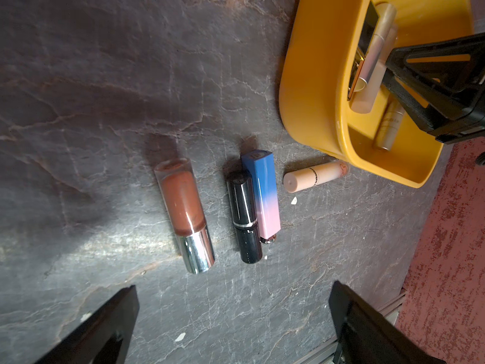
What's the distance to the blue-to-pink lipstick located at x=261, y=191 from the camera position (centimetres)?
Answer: Roughly 16.3 cm from the viewpoint.
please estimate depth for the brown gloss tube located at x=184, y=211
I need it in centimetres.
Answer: Looks like 12.7 cm.
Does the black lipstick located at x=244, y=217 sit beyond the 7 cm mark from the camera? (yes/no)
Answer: yes
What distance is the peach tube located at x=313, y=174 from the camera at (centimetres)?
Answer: It's about 20.3 cm away.
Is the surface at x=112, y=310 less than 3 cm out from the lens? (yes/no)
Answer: no
